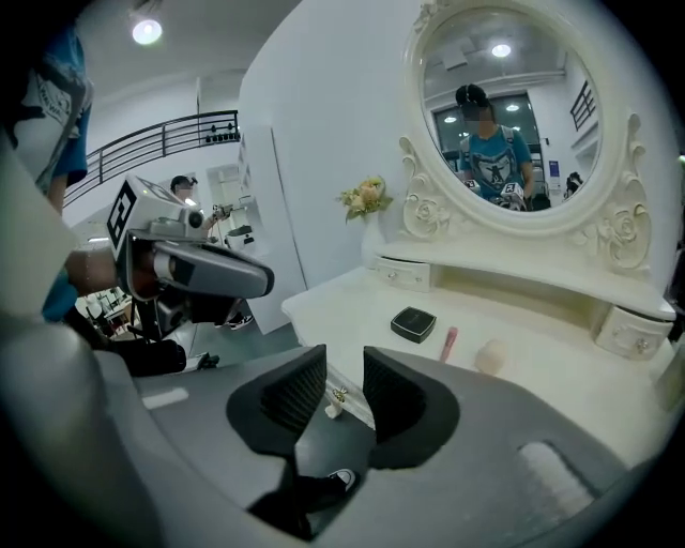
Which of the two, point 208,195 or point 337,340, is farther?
point 208,195

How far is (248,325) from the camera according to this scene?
5.602ft

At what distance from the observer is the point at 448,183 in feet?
1.109

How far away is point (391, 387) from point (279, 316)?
1.676m

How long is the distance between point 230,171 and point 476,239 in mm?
3971

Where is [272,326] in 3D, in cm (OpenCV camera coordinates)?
(-71.8, 58.3, 153.4)

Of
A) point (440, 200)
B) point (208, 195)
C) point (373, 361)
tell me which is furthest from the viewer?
point (208, 195)

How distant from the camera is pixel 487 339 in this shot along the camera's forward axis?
206 millimetres

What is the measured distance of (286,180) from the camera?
1201 millimetres

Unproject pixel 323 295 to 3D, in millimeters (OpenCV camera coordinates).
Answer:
(-55, 76, 469)

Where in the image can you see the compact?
[412, 322]

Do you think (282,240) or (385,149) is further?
(282,240)

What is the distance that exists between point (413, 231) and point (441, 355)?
381 millimetres

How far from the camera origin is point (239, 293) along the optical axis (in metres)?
0.113

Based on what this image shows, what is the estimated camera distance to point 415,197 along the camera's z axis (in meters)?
0.437

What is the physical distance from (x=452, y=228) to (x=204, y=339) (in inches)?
97.81

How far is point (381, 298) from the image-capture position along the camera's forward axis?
401 mm

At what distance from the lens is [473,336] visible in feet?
0.732
